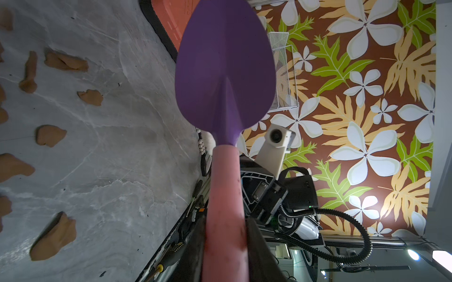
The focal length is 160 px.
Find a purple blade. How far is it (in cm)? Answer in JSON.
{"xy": [225, 66], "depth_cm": 11.3}
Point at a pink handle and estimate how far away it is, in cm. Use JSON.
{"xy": [225, 260], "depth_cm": 6.9}
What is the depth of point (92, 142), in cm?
20.4
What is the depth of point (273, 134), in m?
0.26
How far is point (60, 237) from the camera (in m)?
0.17
